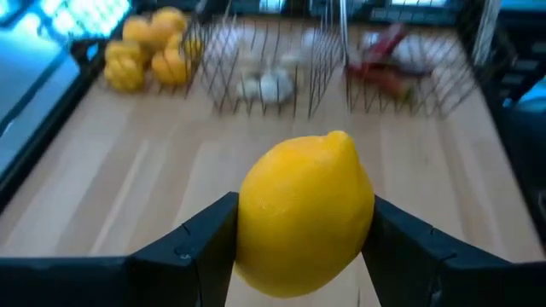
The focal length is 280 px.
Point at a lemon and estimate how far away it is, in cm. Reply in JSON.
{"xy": [305, 195], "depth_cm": 8.1}
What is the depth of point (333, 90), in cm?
48.9
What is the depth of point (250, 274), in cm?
9.2
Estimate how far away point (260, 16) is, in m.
0.619
